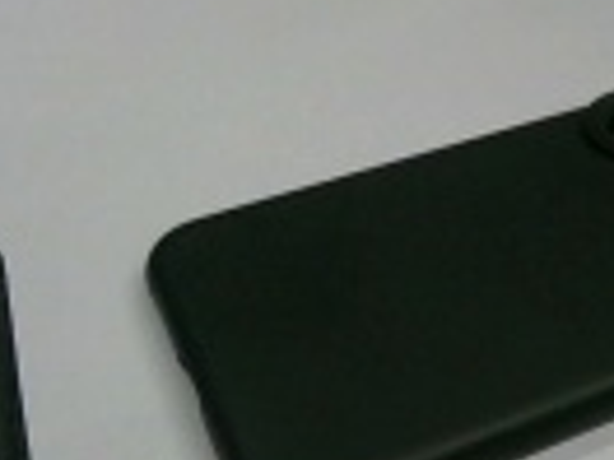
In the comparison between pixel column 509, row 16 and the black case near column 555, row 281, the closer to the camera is the black case near column 555, row 281.
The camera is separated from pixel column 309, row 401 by 6.9 inches.
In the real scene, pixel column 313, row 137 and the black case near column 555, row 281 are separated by 3.0 inches, point to point.
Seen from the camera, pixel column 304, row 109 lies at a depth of 9.9 inches.
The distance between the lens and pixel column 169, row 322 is 7.7 inches.
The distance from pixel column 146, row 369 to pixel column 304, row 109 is 3.4 inches.
